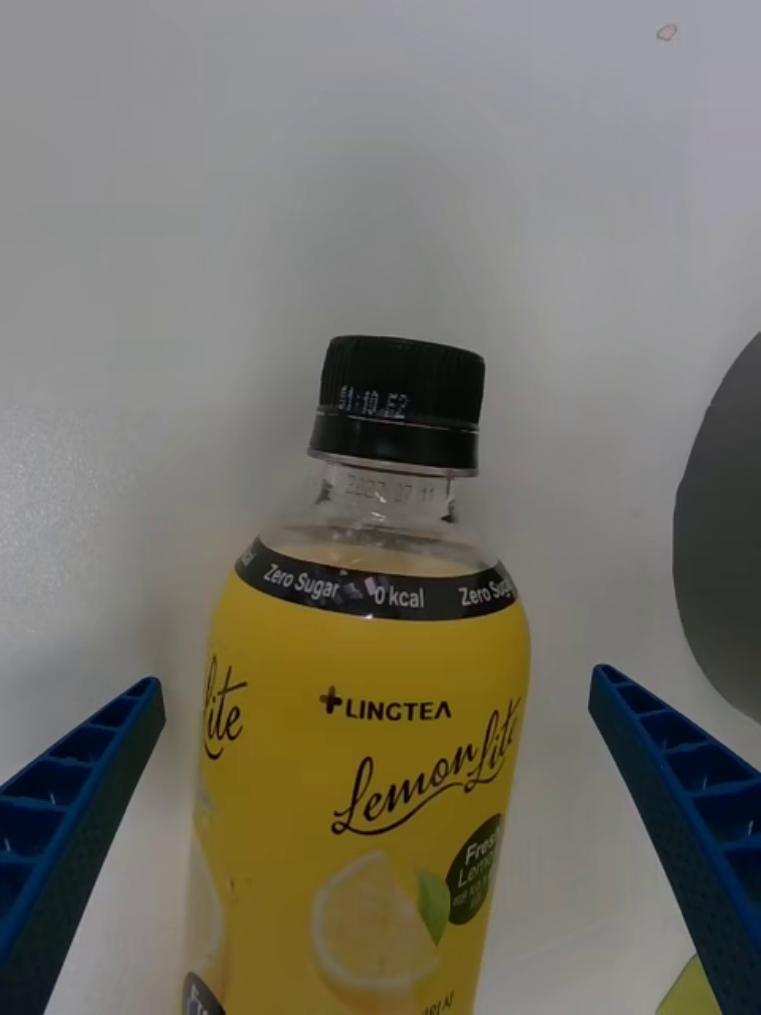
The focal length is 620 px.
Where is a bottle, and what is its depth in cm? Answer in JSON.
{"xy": [373, 746], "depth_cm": 9.5}
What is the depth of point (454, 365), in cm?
10.5
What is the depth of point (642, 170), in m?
0.162
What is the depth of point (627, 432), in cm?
17.5
